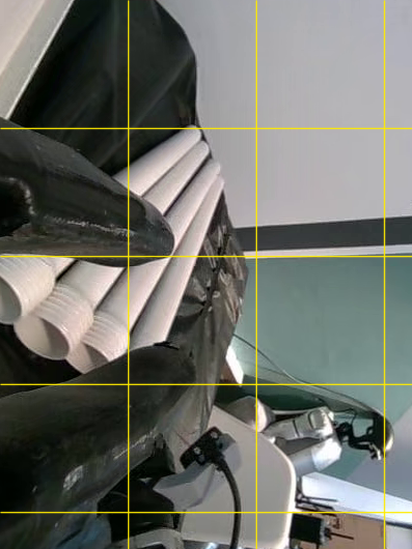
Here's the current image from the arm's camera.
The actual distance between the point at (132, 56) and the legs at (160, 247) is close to 15 inches.
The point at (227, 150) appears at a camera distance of 25 inches.
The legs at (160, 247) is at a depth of 3 inches.
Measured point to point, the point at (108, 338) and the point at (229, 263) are 15 inches apart.
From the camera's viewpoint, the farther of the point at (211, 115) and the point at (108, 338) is the point at (211, 115).
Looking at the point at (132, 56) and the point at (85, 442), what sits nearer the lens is the point at (85, 442).
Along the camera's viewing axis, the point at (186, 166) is 20 inches out.
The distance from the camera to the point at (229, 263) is 27 inches.
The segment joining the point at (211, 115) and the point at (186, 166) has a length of 5 inches.
